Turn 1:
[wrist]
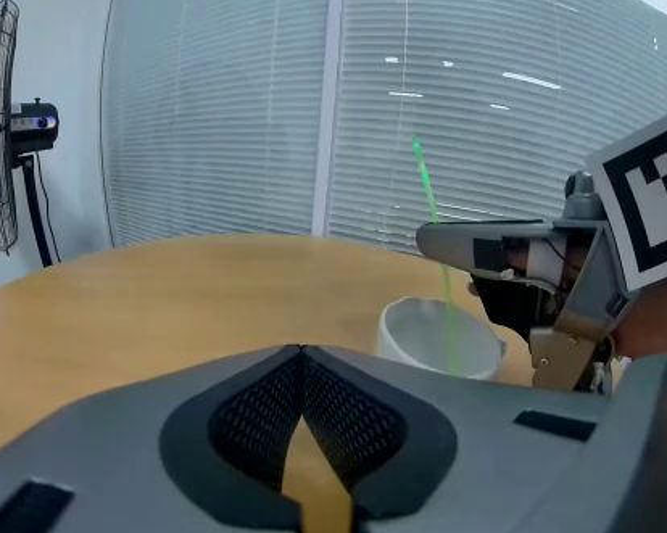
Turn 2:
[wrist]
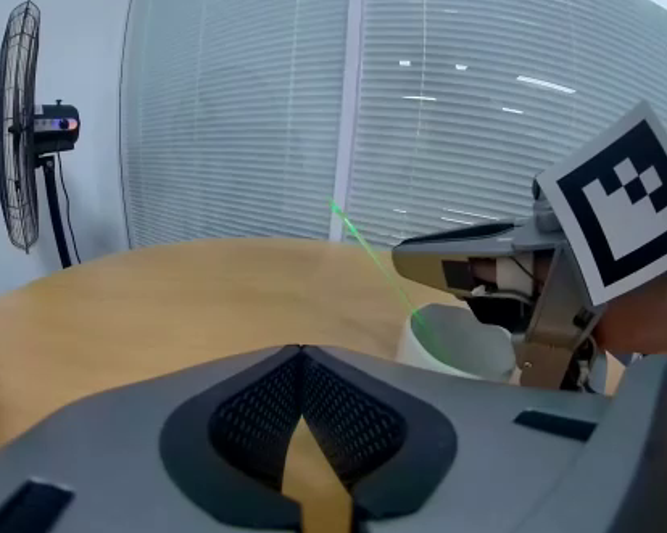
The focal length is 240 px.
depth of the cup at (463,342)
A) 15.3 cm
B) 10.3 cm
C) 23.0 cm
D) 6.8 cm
C
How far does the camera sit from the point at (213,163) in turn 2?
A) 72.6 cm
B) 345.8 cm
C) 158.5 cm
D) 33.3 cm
A
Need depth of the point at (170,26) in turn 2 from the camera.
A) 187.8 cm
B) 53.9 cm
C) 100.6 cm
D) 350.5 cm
B
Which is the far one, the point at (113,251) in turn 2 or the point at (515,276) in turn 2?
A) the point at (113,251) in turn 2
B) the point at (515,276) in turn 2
A
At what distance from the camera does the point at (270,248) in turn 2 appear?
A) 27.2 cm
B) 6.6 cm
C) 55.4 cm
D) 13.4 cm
C
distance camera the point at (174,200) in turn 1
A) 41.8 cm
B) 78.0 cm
B
